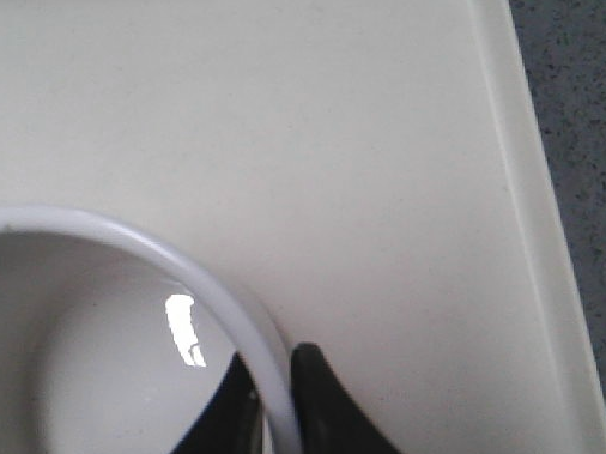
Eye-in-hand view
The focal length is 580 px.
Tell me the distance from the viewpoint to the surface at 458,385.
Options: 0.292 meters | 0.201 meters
0.201 meters

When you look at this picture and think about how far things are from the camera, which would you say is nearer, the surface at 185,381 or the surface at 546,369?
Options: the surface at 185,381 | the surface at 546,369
the surface at 185,381

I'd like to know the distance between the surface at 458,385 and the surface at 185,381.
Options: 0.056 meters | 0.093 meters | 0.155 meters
0.093 meters

